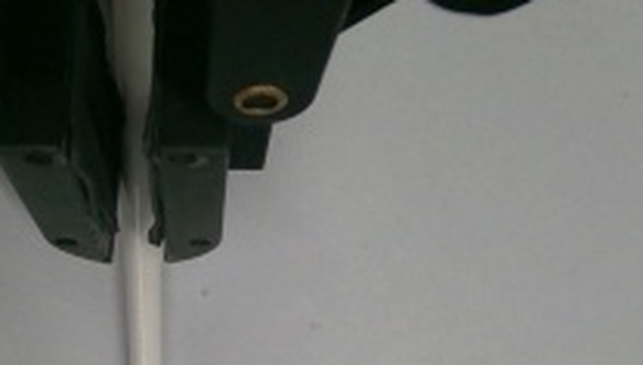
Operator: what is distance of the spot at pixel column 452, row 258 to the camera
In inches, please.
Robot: 5.1
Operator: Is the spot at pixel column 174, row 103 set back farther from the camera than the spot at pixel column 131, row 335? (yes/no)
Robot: No
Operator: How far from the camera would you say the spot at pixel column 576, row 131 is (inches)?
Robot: 5.1
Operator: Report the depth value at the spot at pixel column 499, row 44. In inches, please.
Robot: 4.8
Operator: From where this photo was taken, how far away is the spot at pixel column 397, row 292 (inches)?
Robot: 5.1
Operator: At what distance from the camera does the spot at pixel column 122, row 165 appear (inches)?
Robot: 3.7
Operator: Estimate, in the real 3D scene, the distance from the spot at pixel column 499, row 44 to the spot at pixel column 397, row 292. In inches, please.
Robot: 1.8
